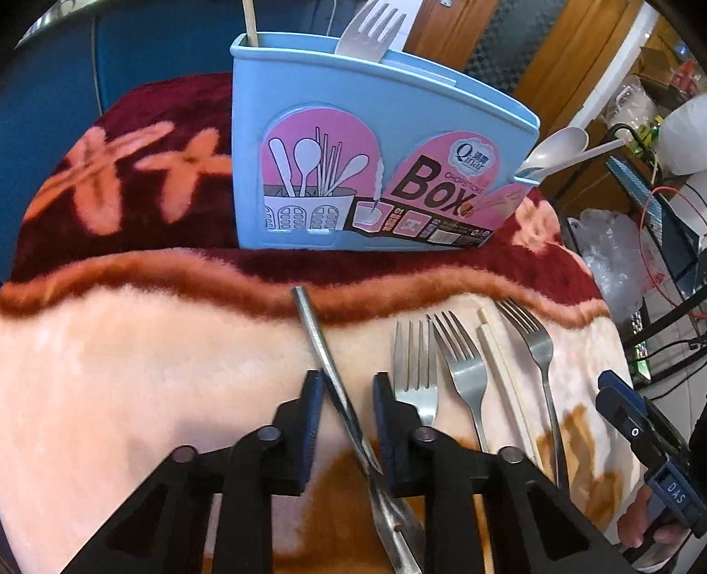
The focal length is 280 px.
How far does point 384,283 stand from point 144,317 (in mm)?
130

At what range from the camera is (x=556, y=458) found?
0.12 meters

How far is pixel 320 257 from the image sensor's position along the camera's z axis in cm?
15.8

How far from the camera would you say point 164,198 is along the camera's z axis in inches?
5.99

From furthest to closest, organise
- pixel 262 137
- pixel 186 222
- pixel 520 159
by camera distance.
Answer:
pixel 186 222 → pixel 520 159 → pixel 262 137

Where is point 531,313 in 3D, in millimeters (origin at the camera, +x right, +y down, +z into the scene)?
(134, 18, 183)

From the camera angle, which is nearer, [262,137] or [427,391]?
[262,137]

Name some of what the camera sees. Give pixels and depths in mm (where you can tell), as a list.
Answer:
- fork [367, 30]
- steel-handled utensil [331, 373]: 119 mm
- pale spoon [556, 147]: 149 mm

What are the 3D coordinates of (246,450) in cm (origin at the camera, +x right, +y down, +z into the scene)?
(-2.9, 4.4, 6.4)

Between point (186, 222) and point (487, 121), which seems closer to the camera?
point (487, 121)

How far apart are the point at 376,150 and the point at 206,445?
0.467 ft

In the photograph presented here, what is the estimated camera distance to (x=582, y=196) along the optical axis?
1.884 feet

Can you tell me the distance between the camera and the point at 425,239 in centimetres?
17.4

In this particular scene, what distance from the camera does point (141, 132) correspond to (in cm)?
18.1

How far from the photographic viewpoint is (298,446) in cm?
7.1

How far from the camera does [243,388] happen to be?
0.360ft

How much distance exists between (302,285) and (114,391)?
4.28 inches

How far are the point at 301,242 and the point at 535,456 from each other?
0.19m
